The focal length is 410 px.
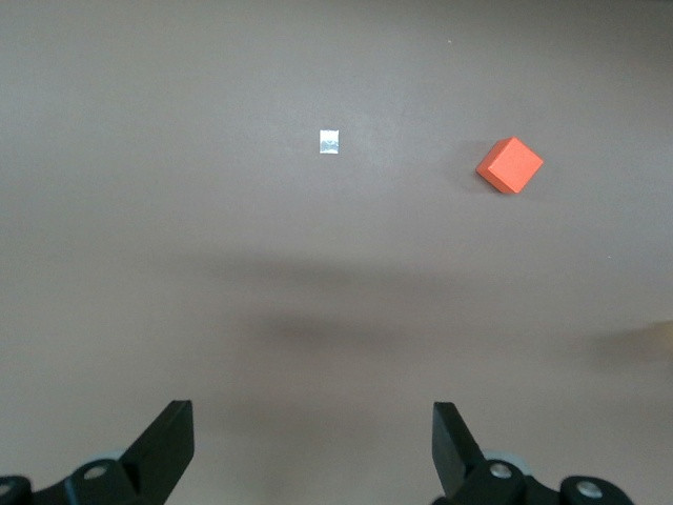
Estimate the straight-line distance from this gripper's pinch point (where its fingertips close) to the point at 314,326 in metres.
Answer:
0.412

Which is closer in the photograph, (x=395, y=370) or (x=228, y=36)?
(x=228, y=36)

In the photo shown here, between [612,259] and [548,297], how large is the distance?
0.326 feet

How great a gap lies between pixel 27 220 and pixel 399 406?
58.0 cm

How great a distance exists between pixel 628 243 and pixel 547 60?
0.878ft

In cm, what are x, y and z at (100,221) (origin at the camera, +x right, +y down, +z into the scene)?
(-32.6, -4.8, 55.1)

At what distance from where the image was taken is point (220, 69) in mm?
517

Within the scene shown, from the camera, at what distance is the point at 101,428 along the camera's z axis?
0.603 meters

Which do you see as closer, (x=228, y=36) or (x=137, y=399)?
(x=228, y=36)

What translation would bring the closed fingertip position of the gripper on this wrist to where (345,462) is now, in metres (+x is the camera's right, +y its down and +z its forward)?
(0.019, 0.246, 0.445)

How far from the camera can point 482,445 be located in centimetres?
60.4

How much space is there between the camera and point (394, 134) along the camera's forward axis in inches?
20.82

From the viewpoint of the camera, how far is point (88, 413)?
59.9cm

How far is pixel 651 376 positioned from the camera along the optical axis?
0.583 m

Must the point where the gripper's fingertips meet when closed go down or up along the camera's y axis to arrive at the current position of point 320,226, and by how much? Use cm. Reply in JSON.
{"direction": "up", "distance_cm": 10.3}

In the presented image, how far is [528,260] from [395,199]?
0.201m

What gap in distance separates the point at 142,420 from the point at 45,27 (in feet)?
1.785

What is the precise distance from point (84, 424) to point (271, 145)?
0.496 metres

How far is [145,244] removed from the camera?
55.6 centimetres

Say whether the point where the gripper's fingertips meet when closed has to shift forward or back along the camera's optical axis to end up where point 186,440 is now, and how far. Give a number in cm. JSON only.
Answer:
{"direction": "back", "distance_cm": 1.8}

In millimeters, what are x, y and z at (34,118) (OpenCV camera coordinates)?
(-400, -182, 529)

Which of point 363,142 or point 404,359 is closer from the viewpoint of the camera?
point 363,142

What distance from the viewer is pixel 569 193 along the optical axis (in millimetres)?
540

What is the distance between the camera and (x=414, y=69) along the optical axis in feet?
1.691

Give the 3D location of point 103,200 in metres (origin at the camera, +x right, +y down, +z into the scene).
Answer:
(-0.319, -0.076, 0.546)
